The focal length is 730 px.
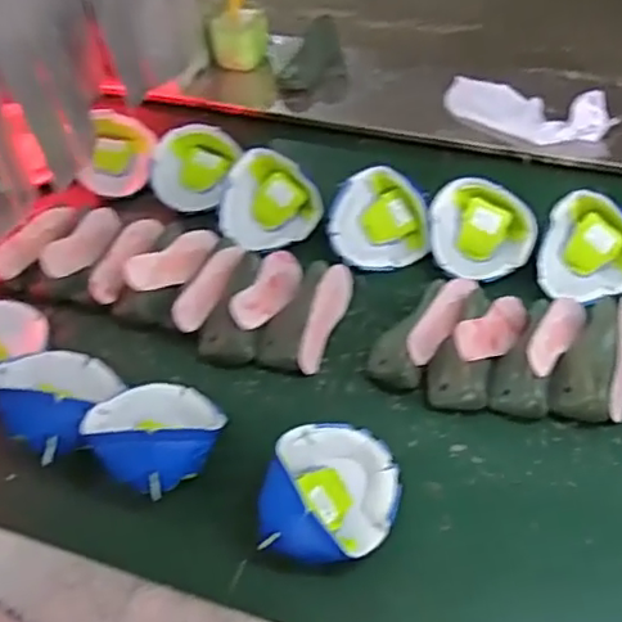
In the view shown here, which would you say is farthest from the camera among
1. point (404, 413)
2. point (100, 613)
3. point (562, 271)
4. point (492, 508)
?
point (562, 271)

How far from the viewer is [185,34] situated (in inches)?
50.88

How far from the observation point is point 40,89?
98.6 centimetres

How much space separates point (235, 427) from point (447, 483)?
24.0 centimetres

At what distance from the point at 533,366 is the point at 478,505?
0.17 metres

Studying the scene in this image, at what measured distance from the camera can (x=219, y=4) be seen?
4.443 ft

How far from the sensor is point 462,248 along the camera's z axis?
97.7 cm

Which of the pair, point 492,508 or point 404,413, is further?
point 404,413

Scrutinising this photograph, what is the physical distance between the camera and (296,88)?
124.9 cm

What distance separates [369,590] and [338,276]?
1.337ft

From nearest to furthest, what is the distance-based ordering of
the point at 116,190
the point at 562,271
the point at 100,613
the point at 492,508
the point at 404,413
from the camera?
the point at 100,613 < the point at 492,508 < the point at 404,413 < the point at 562,271 < the point at 116,190

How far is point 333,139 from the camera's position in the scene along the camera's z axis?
49.14 inches

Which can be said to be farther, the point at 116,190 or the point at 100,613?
the point at 116,190

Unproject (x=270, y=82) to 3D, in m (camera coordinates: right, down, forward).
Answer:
(-0.066, -0.384, 1.334)

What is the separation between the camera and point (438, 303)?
2.776 feet

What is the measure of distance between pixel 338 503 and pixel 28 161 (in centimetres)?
68.3

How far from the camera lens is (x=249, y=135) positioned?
1.29 m

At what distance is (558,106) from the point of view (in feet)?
4.00

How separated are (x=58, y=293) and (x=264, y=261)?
10.86 inches

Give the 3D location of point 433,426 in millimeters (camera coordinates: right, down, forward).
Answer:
(138, 132, 795)

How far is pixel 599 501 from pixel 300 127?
2.646 ft

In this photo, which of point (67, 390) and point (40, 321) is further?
point (40, 321)

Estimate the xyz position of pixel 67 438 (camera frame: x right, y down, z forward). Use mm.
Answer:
(-257, 140, 771)
